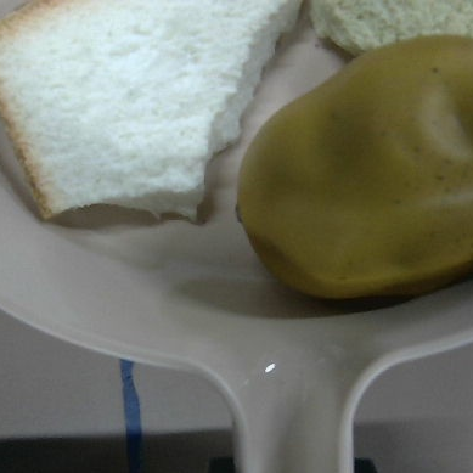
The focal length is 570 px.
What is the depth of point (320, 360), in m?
0.15
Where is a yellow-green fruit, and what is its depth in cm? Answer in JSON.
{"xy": [412, 173], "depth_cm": 14.0}
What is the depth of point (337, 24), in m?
0.19
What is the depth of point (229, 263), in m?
0.20
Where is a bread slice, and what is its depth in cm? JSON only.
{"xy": [118, 96], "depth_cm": 18.6}
